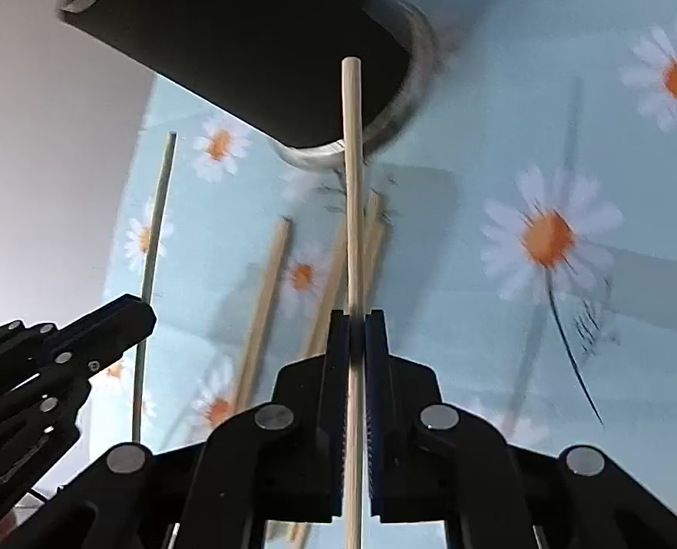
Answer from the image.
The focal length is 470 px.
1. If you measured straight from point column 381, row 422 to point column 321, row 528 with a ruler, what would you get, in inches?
Roughly 7.0 inches.
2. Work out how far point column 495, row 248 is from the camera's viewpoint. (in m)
Roughly 0.200 meters.
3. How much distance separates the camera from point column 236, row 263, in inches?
Roughly 11.5 inches.
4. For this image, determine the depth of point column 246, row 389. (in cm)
Roughly 26.9 centimeters.
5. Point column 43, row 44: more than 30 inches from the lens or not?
Yes.
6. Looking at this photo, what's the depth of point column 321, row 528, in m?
Roughly 0.225 meters.
